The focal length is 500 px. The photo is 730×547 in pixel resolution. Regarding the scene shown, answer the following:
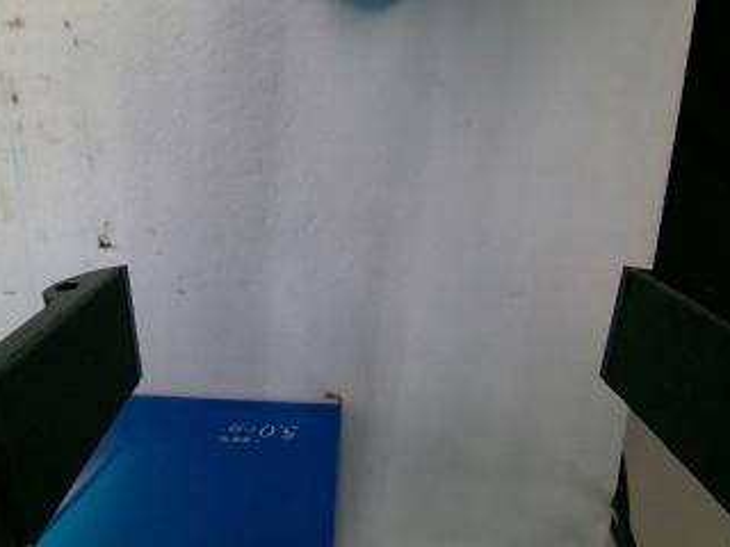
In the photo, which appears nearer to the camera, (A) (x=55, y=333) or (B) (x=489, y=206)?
(A) (x=55, y=333)

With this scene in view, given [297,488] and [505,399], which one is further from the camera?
[505,399]

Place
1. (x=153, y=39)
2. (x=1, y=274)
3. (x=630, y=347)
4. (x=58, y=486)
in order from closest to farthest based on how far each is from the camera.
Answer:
1. (x=58, y=486)
2. (x=630, y=347)
3. (x=153, y=39)
4. (x=1, y=274)

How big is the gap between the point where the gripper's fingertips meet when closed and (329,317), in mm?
126

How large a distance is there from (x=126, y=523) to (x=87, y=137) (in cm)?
16.3

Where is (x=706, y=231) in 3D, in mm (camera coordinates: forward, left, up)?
(321, -209, 26)

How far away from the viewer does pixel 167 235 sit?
227 mm

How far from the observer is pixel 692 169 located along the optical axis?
1.061 feet

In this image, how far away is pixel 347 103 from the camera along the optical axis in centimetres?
21.6

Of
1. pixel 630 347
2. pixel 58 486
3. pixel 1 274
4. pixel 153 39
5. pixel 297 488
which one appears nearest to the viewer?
pixel 58 486

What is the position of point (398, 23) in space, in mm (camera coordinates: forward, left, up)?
(209, -13, 105)

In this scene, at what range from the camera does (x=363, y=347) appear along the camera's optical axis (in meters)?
0.242

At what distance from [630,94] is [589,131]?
2.2 cm

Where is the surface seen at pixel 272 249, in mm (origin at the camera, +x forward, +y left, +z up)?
(230, 44, 11)

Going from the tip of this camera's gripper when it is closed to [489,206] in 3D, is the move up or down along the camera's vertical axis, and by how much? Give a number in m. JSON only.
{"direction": "up", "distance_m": 0.038}

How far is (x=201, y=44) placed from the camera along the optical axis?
20.8 centimetres

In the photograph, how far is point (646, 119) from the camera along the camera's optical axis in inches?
8.72

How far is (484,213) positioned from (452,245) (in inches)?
0.79

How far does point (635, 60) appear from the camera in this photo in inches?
8.48

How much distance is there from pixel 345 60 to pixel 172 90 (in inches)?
3.04

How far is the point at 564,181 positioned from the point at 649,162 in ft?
0.120

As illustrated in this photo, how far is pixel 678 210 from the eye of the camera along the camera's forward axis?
32.3cm

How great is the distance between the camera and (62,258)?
8.99 inches

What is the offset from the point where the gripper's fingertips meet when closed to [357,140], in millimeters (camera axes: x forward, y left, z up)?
(106, 5, 66)

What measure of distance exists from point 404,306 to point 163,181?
127 mm

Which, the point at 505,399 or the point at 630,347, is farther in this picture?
the point at 505,399

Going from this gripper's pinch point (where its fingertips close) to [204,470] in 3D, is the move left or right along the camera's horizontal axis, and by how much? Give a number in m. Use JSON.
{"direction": "left", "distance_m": 0.064}
